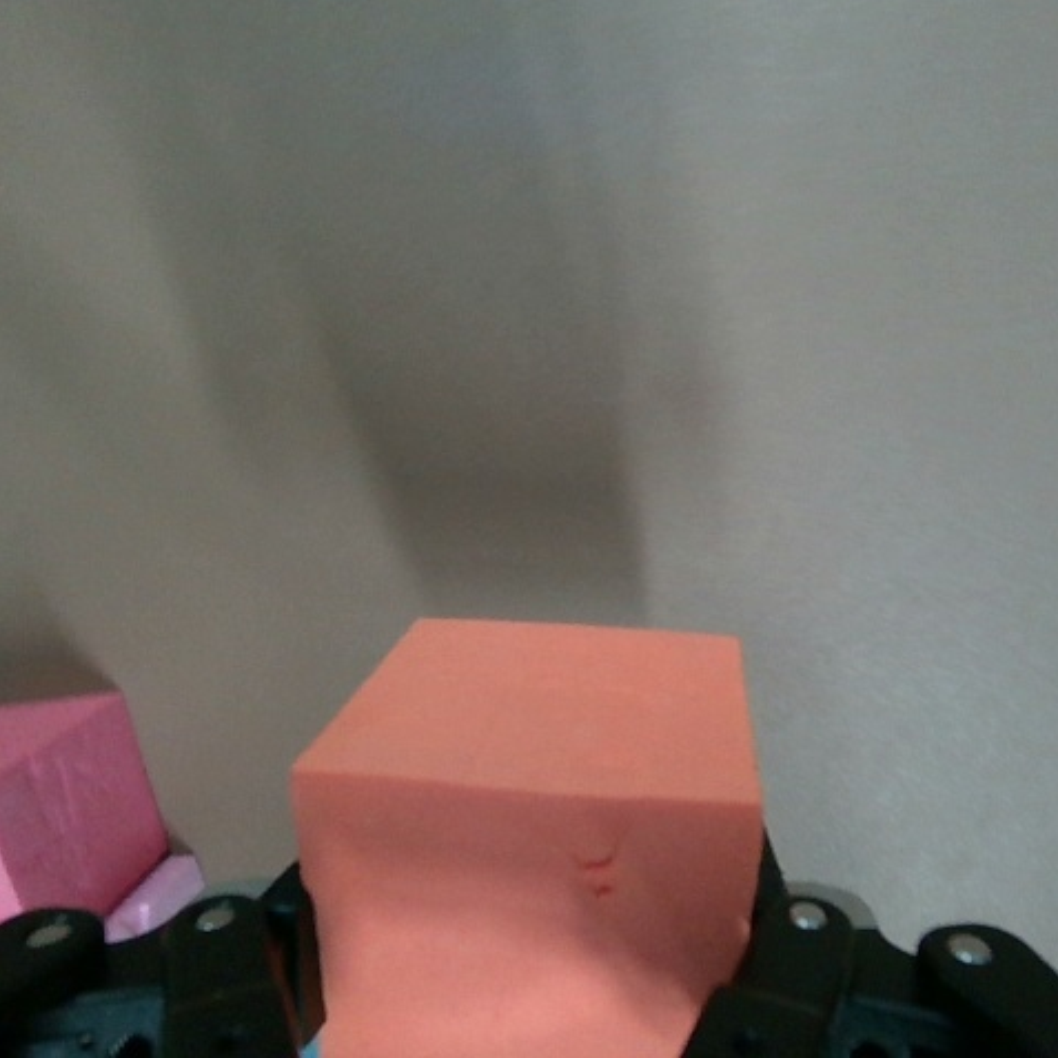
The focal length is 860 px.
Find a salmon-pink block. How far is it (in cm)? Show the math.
Position in the image: (529, 812)
Edges: (300, 839), (761, 839)
Size in the image = 761 − 300 = 461 px
Actual size ≈ 6.1 cm
Depth = focal length × actual size ÷ size in the image = 860 × 6.1 ÷ 461 = 11.4 cm
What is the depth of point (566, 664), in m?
0.148
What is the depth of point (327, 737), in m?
0.120
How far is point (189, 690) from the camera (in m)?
0.281
